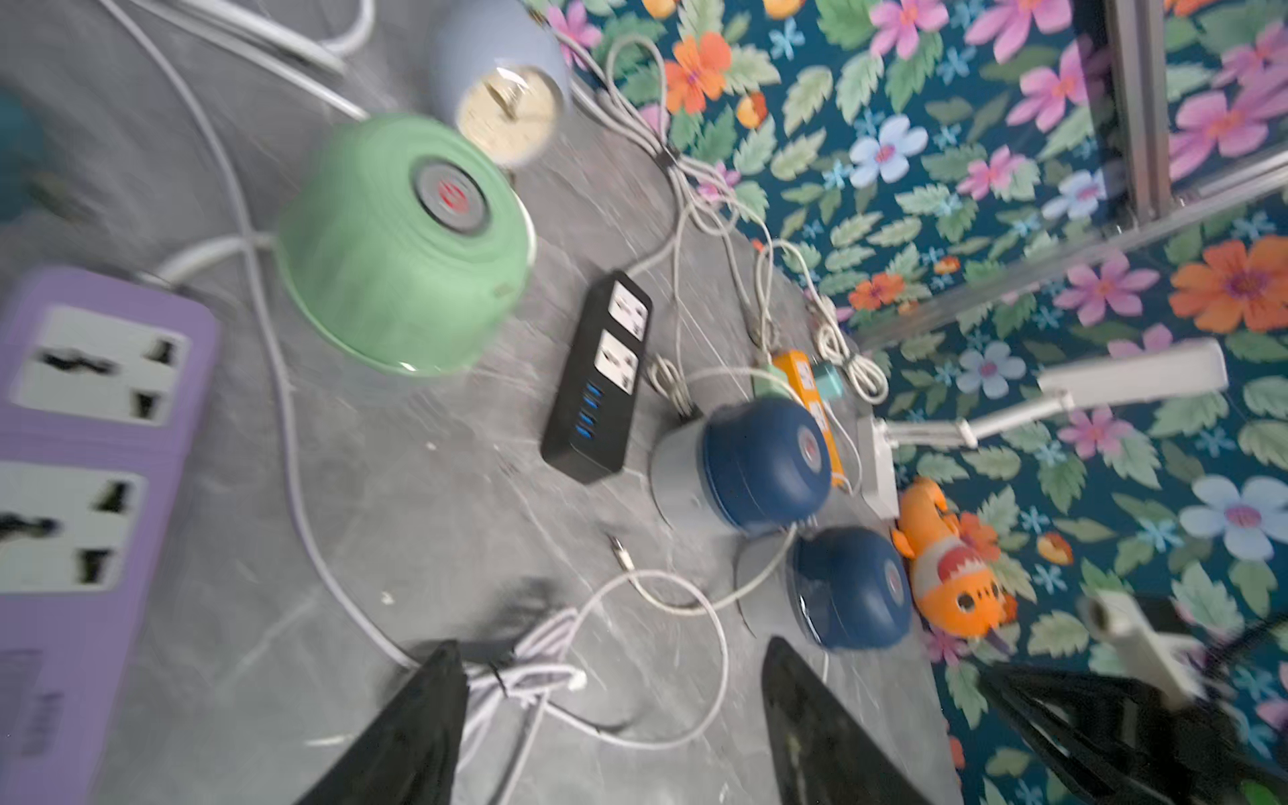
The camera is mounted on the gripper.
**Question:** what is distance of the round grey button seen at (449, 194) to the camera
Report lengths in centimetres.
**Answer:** 16.1 centimetres.

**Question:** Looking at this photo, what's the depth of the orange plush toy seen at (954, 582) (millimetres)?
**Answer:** The camera is 612 millimetres from the orange plush toy seen at (954, 582).

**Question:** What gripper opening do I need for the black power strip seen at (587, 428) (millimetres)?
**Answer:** 55 millimetres wide.

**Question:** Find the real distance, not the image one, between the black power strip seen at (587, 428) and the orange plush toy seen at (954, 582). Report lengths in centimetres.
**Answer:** Estimated: 61.5 centimetres.

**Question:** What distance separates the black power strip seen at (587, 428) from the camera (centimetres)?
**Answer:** It's roughly 28.5 centimetres from the lens.

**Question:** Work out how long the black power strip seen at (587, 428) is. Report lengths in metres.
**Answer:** It's 0.157 metres long.

